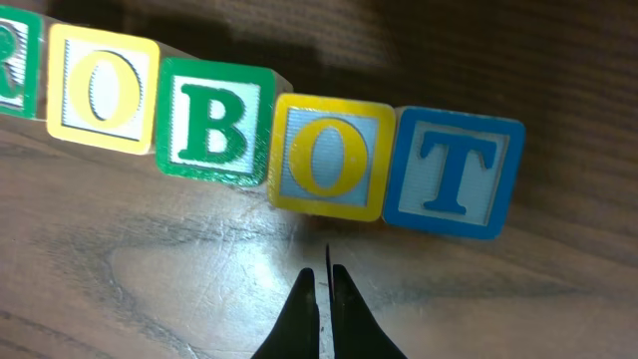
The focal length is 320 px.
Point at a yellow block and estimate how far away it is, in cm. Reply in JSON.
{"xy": [87, 50], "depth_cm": 8.1}
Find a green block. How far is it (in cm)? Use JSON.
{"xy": [215, 95], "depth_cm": 8.1}
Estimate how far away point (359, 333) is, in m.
0.060
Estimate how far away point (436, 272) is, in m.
0.115
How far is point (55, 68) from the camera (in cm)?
8.3
